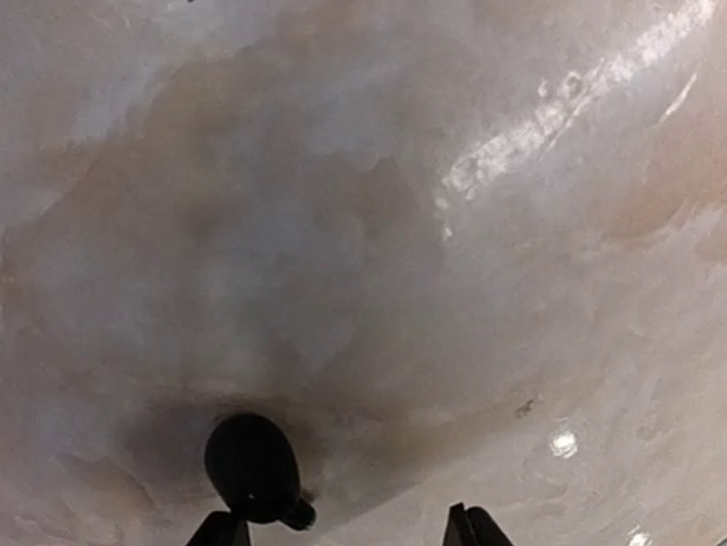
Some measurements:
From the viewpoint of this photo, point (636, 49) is 76 millimeters away.
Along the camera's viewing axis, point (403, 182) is 82 millimeters out.
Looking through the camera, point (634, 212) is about 89 millimeters away.
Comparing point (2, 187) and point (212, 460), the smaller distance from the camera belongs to point (2, 187).
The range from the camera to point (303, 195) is 81 millimeters.
